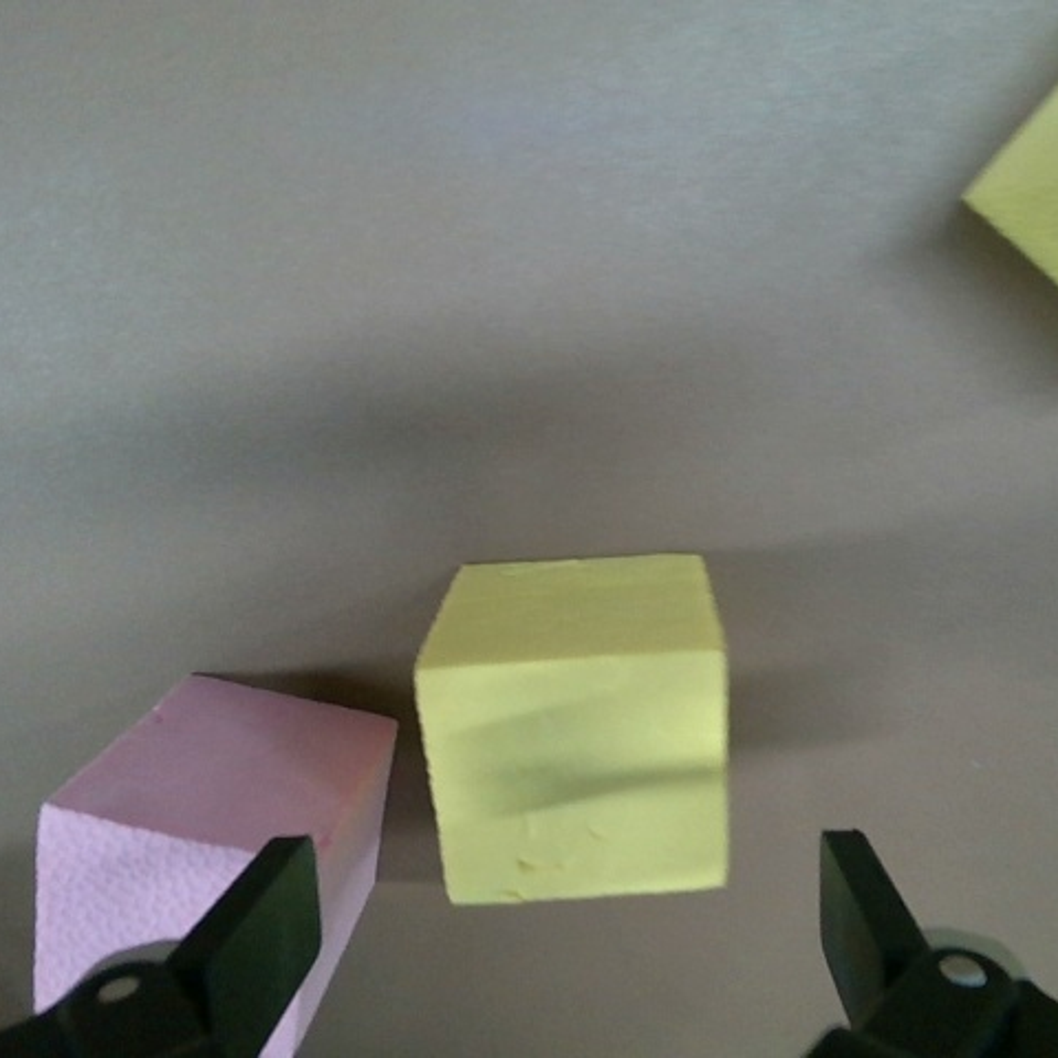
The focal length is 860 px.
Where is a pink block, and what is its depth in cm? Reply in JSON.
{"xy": [232, 765], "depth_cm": 20.5}
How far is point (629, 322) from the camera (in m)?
0.204
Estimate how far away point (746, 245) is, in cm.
19.8
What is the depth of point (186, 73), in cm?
18.9
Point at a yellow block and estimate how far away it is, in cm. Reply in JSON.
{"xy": [569, 677], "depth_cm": 16.9}
